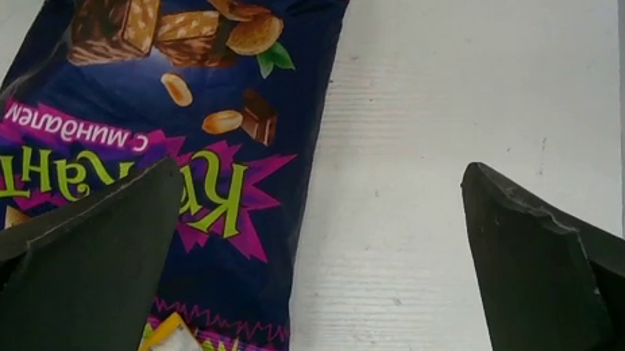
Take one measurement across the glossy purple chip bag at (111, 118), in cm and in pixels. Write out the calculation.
Actual span ≈ 15.6 cm
Edge pixels: (0, 90), (309, 168)
Apparent span = √((309 − 0)² + (168 − 90)²) = 319 px
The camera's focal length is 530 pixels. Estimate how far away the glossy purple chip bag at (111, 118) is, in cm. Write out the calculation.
Distance from the camera = focal length × actual span ÷ apparent span = 530 × 15.6 ÷ 319 = 25.9 cm
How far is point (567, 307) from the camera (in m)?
0.08
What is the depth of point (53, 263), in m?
0.08
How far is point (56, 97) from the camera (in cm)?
23.7
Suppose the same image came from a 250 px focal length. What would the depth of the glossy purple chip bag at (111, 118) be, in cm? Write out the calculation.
Distance from the camera = focal length × actual span ÷ apparent span = 250 × 15.6 ÷ 319 = 12.2 cm
